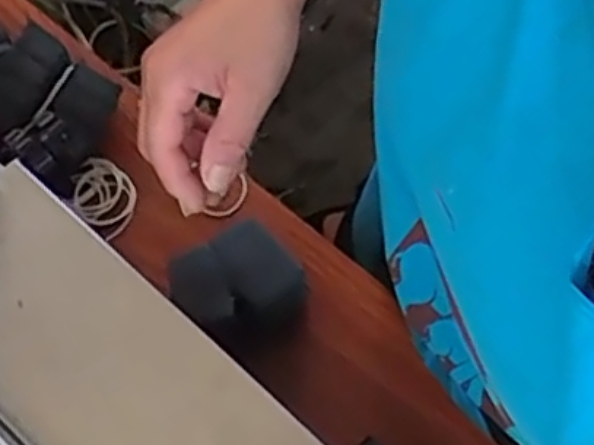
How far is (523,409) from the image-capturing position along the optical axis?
28.7cm

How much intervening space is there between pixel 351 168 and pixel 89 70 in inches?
32.07

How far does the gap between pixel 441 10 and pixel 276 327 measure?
1.199 feet

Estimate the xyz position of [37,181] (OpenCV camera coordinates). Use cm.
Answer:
(-14.6, -2.3, 50.7)

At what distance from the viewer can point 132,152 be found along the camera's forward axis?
2.261ft

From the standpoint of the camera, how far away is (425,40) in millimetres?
321

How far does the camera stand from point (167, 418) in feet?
1.72

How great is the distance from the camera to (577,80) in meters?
0.25

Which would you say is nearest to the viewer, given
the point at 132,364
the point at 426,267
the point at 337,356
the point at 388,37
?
the point at 388,37

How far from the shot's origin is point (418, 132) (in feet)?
1.09

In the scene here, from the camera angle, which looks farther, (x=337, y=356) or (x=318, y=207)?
(x=318, y=207)

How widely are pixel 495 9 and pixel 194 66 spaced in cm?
20.1

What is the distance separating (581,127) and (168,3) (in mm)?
1328

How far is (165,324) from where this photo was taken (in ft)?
1.72

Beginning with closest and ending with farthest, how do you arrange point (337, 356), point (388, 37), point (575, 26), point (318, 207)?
point (575, 26)
point (388, 37)
point (337, 356)
point (318, 207)

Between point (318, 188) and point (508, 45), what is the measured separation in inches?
46.11

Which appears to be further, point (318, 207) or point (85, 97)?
point (318, 207)

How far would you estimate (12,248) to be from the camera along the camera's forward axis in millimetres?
492

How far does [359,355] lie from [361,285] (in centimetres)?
5.2

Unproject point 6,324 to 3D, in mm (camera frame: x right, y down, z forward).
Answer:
(-153, 54, 473)

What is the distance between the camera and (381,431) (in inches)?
24.70

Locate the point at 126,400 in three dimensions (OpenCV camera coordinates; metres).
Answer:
(-0.098, 0.102, 0.513)

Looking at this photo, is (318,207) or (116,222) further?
(318,207)
